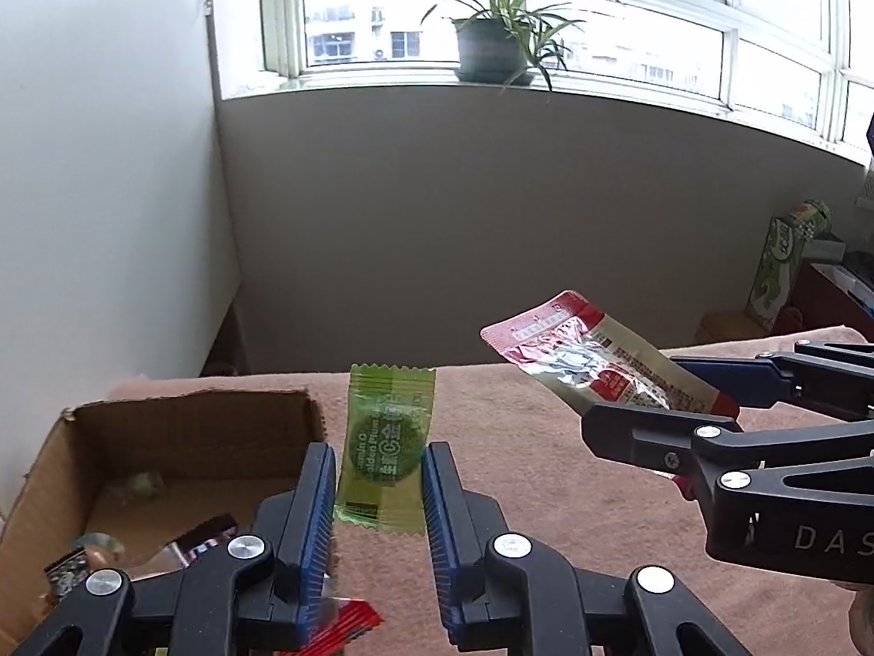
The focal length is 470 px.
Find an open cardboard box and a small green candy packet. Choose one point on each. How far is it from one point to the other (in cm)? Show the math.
Open cardboard box: at (26, 501), depth: about 19.1 cm
Small green candy packet: at (386, 452), depth: about 12.5 cm
Difference across the image: about 20.0 cm
Depth difference = 19.1 - 12.5 = 6.6 cm
Straight-line distance = sqrt(difference across the image^2 + depth difference^2) = sqrt(20.0^2 + 6.6^2) = 21.1 cm
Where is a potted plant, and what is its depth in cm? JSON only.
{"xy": [496, 38], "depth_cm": 66.8}
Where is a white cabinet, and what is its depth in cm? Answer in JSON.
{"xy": [3, 208], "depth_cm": 22.8}
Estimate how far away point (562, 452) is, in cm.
29.5
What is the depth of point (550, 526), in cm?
24.7
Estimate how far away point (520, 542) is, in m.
0.079
